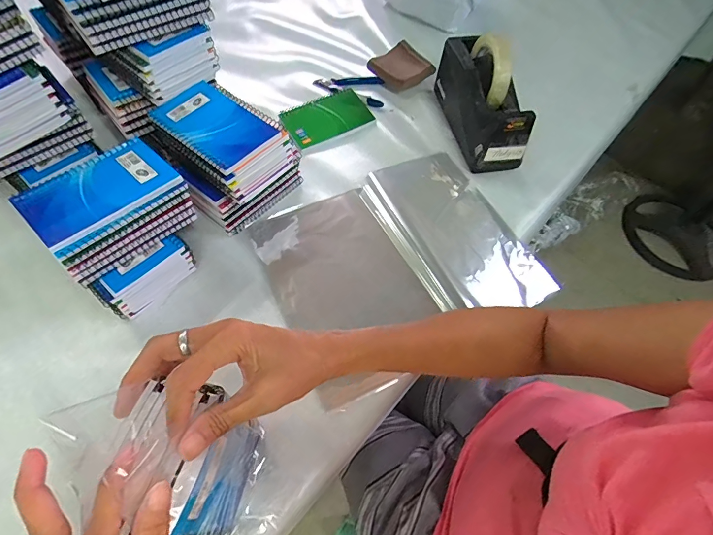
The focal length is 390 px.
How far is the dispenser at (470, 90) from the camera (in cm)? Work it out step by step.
Opposite edges: (453, 37), (515, 168)
Actual span: about 21.3 cm
Span in the image = sqrt((515 - 453)^2 + (168 - 37)^2) = 145 px
Depth = focal length * actual span / span in the image = 390 * 21.3 / 145 = 57.3 cm
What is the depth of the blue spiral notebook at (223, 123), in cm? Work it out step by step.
Opposite edges: (150, 113), (280, 132)
Actual span: about 14.8 cm
Span in the image = sqrt((280 - 150)^2 + (132 - 113)^2) = 131 px
Depth = focal length * actual span / span in the image = 390 * 14.8 / 131 = 44.1 cm
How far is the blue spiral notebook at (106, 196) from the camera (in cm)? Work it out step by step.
Opposite edges: (30, 226), (161, 157)
Actual span: about 14.3 cm
Span in the image = sqrt((161 - 30)^2 + (226 - 157)^2) = 148 px
Depth = focal length * actual span / span in the image = 390 * 14.3 / 148 = 37.7 cm
